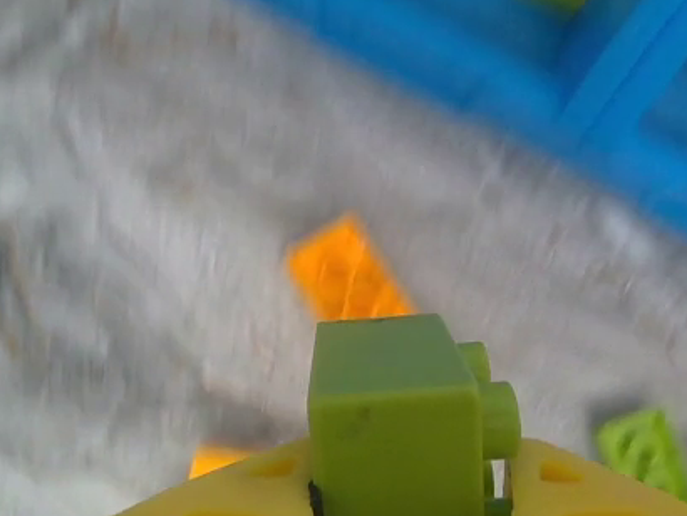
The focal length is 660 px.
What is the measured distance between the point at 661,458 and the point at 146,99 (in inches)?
10.28

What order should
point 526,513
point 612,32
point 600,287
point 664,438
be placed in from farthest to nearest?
point 600,287, point 664,438, point 612,32, point 526,513

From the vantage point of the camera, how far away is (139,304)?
0.882ft

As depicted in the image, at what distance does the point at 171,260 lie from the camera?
273mm

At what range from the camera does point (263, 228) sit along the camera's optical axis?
27.8cm

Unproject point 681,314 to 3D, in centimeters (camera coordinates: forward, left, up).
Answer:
(28.6, -15.4, -2.6)

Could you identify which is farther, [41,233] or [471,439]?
[41,233]

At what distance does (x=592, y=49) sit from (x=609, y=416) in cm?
15.3

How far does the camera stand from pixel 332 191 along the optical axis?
0.283m

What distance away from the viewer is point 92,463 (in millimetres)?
257

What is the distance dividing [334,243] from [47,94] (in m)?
0.136

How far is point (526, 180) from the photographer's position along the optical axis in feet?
0.956

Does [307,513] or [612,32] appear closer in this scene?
[307,513]

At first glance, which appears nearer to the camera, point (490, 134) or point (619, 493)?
point (619, 493)

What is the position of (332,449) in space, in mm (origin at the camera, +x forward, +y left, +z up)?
(71, 1, -20)

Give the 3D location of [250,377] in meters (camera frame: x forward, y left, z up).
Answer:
(0.267, 0.036, -0.047)

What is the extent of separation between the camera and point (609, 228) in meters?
0.291

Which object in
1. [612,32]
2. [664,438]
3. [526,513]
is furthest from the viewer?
[664,438]

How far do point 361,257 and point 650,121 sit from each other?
0.521 feet

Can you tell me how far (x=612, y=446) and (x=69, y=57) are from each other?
10.95 inches

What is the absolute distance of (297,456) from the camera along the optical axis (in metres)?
0.084

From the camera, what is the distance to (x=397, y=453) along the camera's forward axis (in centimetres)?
7.1

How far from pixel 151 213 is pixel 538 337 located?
0.170 meters
